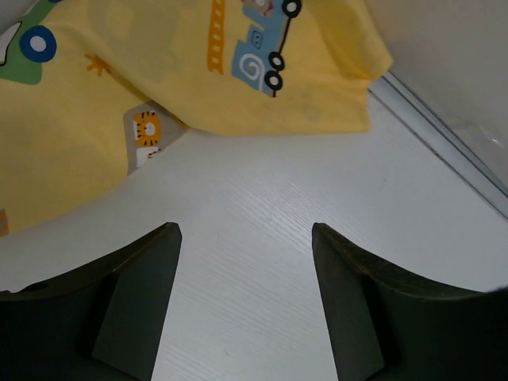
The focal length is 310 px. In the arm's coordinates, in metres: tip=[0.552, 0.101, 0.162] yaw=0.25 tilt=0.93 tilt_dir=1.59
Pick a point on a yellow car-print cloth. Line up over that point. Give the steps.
Yellow car-print cloth: at (96, 71)
Where the gripper would land: (205, 213)
Offset right in the image ≈ -0.078 m
Offset up in the image ≈ 0.095 m
Image right, in the arm's axes = (cos(yaw), sin(yaw)) = (cos(0.25), sin(0.25)) = (0.969, 0.247)
Image up, in the arm's axes = (-sin(yaw), cos(yaw)) = (-0.247, 0.969)
Move = offset right * image right + offset up * image up = -0.078 * (0.969, 0.247) + 0.095 * (-0.247, 0.969) = (-0.099, 0.073) m
Goal = tip + move = (0.552, 0.101) + (-0.099, 0.073) = (0.453, 0.174) m
Distance to move = sqrt((-0.099)^2 + 0.073^2) = 0.123 m
Already lined up (within 0.02 m)? 0.123 >= 0.02, so no
